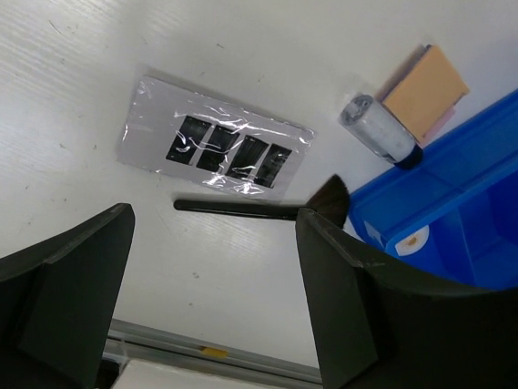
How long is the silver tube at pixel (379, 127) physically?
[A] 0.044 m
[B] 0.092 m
[B]
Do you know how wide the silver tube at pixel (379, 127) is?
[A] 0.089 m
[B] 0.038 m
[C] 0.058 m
[B]
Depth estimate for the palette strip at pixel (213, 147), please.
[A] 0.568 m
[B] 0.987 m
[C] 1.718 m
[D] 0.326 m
[D]
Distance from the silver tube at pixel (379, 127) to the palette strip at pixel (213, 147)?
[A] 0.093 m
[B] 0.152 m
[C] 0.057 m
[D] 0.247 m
[B]
